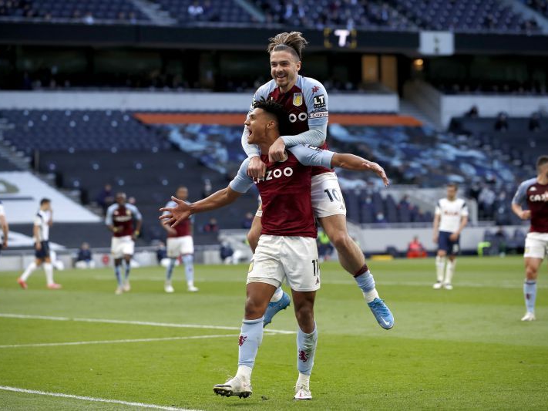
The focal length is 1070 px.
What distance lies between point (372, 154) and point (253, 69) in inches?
459

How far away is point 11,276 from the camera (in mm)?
33847

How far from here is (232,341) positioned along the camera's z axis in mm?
14485

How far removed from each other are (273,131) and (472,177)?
1752 inches

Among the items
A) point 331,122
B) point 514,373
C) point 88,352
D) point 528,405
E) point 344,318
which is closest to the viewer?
point 528,405

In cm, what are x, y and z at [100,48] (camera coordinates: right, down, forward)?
(-946, -858, 5835)

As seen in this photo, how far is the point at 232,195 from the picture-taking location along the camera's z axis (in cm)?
941

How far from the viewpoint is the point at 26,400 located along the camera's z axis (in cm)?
952

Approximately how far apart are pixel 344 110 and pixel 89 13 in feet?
50.8

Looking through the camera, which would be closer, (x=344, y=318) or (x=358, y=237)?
(x=344, y=318)

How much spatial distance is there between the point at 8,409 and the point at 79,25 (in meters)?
45.6

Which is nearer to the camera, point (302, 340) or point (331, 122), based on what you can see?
point (302, 340)

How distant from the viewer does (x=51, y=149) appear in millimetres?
48754

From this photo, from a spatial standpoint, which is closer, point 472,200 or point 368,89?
point 472,200

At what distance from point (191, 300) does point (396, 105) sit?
4205 centimetres

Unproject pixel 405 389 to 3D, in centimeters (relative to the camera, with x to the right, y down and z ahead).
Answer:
(121, 171, 991)

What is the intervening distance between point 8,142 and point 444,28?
2739cm

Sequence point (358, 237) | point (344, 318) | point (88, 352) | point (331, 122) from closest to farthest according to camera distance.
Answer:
point (88, 352), point (344, 318), point (358, 237), point (331, 122)

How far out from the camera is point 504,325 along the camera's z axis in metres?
16.1

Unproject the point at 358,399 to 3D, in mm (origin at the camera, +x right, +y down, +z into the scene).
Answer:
(740, 1704, 9422)

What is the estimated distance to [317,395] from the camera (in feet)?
31.8

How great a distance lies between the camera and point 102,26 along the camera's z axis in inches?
2100

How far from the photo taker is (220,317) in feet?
61.0
